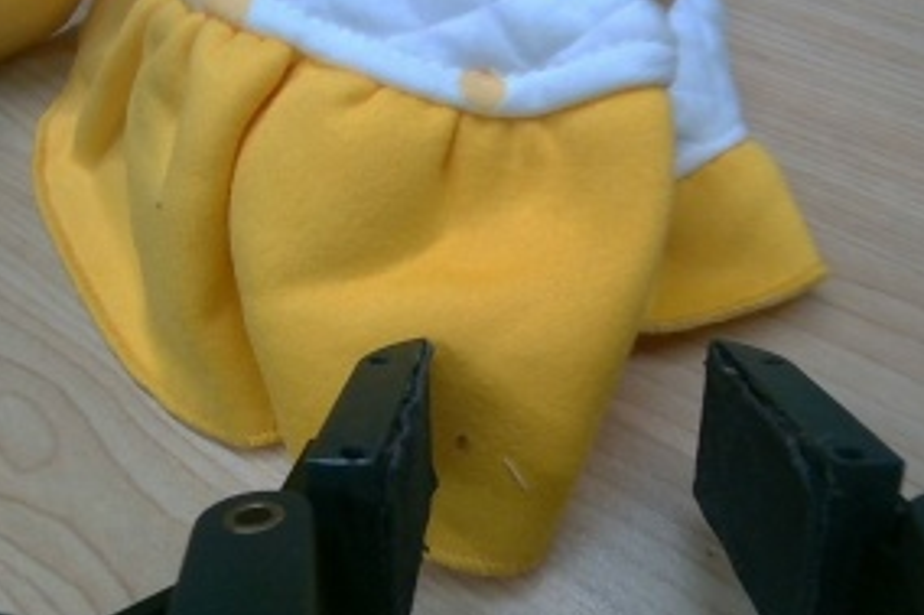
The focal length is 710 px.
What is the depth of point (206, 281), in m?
0.118
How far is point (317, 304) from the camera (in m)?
0.101
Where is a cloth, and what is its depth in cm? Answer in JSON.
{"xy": [379, 151], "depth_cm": 9.7}
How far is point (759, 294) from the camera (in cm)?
13.3
